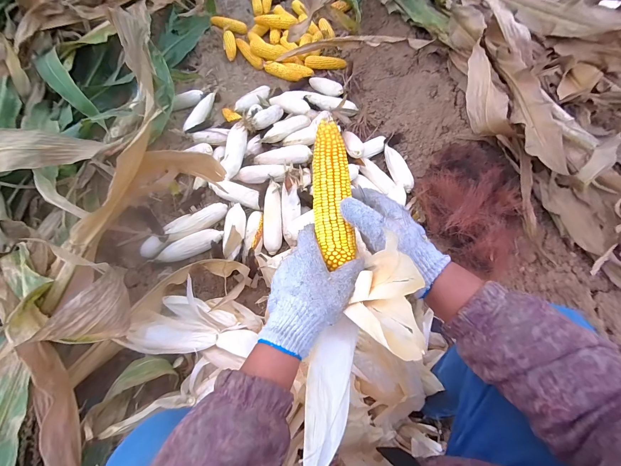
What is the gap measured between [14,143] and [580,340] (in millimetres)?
952

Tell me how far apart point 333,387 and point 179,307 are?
1.697ft

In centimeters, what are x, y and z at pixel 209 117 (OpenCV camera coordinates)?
(-40.3, -45.8, 113.5)

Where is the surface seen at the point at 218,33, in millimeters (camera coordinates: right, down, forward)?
(-439, -957, 1367)

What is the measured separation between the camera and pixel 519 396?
28.6 centimetres

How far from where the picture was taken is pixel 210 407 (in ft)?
0.845

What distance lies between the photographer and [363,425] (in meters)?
0.450

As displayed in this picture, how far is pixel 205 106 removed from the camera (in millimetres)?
1124

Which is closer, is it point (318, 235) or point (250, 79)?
point (318, 235)

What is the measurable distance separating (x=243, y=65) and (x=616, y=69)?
4.339 ft

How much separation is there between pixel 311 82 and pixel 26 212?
110.2cm

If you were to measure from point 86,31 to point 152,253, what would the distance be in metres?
0.864

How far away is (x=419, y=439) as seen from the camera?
0.625 m

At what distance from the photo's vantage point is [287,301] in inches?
12.42

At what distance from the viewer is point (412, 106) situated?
3.518ft

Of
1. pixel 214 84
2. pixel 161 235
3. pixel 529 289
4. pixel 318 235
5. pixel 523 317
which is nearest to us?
pixel 523 317

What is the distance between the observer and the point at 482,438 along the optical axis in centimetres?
35.8

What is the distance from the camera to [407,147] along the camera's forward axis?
1.024 metres

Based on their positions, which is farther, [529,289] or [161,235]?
[161,235]

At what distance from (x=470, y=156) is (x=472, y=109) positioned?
5.03 inches

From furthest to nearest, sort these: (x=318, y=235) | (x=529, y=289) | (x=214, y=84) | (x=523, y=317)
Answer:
(x=214, y=84) → (x=529, y=289) → (x=318, y=235) → (x=523, y=317)

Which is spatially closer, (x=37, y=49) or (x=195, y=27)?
(x=37, y=49)

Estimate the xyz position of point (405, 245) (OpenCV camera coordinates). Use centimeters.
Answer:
(10.8, 1.4, 32.5)
